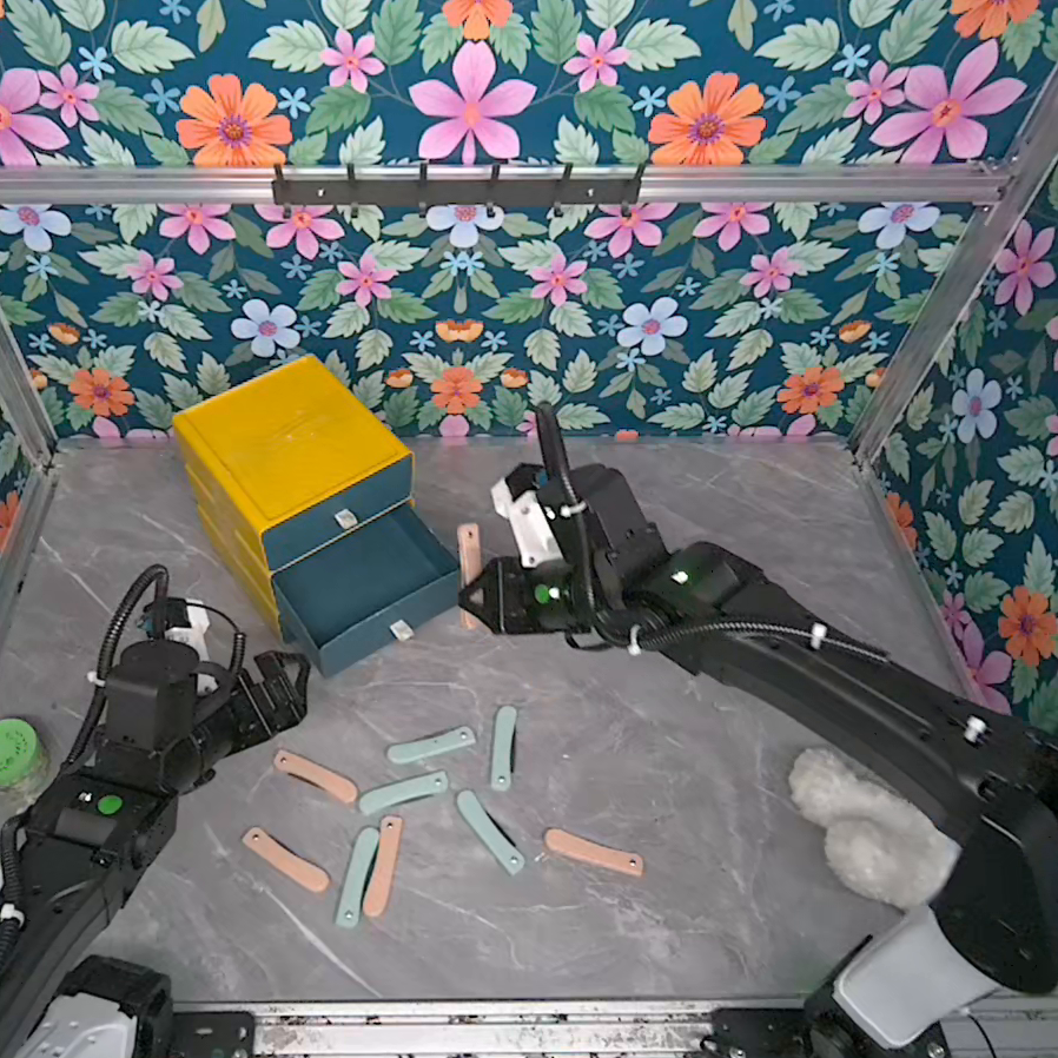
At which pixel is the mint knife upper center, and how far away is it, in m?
(463, 738), 0.940 m
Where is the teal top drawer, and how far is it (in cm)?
(325, 521), 88.7 cm
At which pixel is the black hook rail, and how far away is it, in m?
(567, 191), 0.931 m
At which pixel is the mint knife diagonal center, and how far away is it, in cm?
(506, 850), 86.6 cm
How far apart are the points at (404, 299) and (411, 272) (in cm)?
3.8
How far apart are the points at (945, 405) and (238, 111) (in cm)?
92.5
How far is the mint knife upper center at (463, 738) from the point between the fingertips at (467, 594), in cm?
20.7
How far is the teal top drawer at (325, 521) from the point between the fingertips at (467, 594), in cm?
17.2
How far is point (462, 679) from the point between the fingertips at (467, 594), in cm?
21.1
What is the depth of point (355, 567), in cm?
93.2
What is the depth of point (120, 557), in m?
1.100
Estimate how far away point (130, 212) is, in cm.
99.3
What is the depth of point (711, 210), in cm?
99.5
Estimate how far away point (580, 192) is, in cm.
93.3
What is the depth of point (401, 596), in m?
0.889
